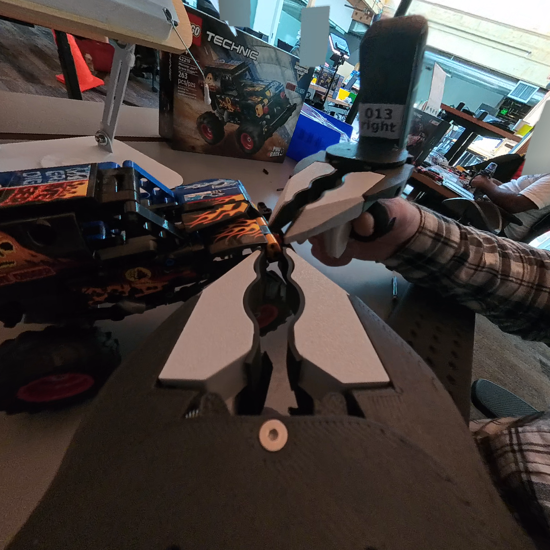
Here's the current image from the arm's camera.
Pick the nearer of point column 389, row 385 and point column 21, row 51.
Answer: point column 389, row 385
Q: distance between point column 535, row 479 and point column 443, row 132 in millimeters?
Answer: 1723 millimetres
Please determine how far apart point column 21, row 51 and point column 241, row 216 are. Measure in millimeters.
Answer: 4294 millimetres
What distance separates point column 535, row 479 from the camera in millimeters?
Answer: 157 millimetres
